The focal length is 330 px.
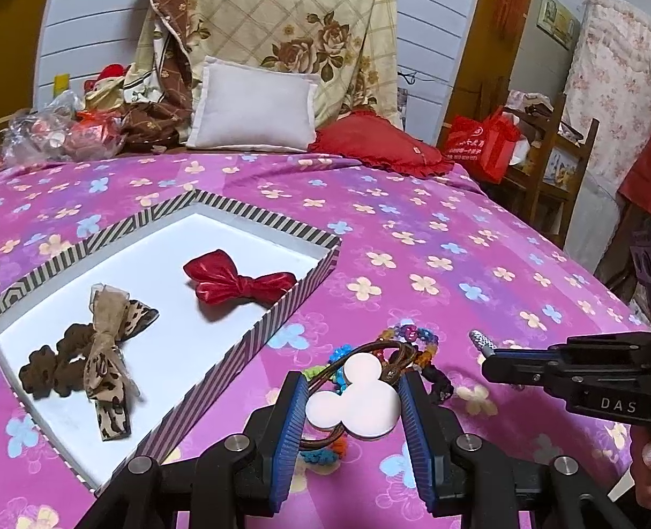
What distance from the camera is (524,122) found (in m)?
1.16

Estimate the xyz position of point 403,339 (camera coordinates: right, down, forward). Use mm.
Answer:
(74, 71, 300)

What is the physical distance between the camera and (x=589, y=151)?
112.6 cm

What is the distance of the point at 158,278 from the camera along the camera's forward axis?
0.31 m

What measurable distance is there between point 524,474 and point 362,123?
41.39 inches

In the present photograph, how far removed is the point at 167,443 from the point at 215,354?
91 mm

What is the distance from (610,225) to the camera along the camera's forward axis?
1321 millimetres

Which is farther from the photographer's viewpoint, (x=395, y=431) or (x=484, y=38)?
(x=484, y=38)

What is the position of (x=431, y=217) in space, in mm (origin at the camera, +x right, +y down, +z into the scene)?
(202, -93, 610)

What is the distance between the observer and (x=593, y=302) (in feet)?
1.49

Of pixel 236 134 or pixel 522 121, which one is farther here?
pixel 522 121

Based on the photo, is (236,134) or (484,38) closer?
(236,134)

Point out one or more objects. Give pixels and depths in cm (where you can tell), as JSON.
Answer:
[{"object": "leopard-print mesh bow", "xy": [111, 359]}, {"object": "glossy red satin bow", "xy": [239, 281], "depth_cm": 29.4}, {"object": "flat white mouse-head charm", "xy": [354, 402], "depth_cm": 11.6}, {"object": "brown felt flower clip", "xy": [46, 372]}]

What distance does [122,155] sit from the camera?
31.58 inches

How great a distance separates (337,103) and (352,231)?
0.83m

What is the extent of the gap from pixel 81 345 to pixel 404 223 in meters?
0.50

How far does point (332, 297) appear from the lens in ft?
1.11

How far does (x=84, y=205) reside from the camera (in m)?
0.44
